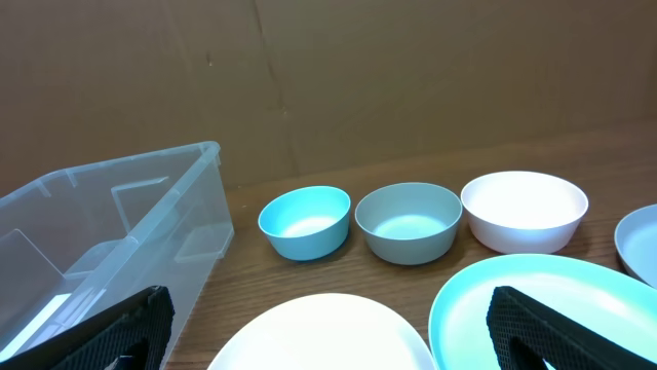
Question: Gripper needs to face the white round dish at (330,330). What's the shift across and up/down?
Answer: 3 mm to the right, then 173 mm down

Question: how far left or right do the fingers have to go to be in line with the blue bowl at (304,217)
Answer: 32 mm to the left

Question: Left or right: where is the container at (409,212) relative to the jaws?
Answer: Right

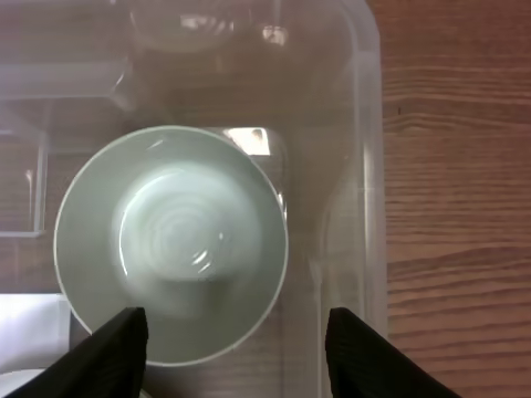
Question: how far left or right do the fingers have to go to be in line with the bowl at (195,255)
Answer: 23 mm to the left

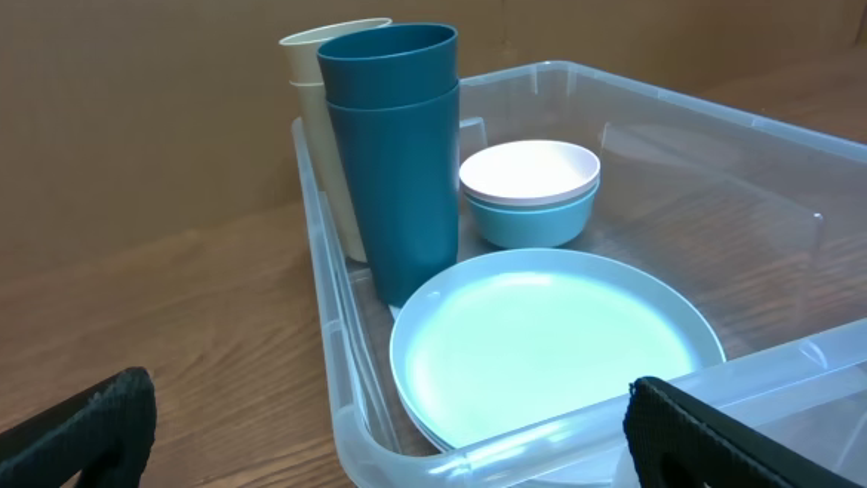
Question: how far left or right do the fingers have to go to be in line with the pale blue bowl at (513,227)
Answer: 96 mm to the right

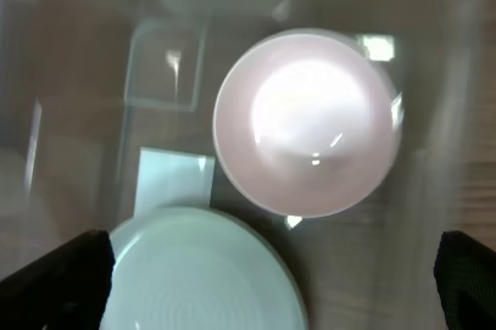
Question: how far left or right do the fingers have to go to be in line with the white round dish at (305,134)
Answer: 23 mm to the right

